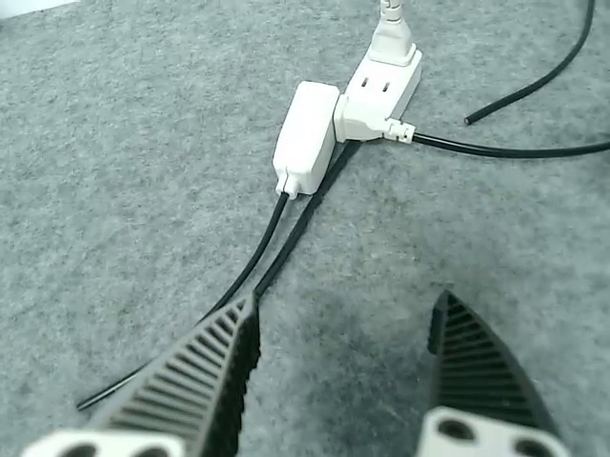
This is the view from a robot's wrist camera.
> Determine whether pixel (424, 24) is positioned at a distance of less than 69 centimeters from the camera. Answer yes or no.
yes
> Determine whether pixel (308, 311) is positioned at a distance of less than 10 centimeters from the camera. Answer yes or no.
no
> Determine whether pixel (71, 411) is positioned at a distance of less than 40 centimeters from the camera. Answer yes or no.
yes
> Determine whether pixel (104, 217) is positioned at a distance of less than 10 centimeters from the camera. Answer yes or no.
no
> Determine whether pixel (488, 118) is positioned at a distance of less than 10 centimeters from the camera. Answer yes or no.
no
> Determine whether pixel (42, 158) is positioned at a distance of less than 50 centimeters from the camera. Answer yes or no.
yes
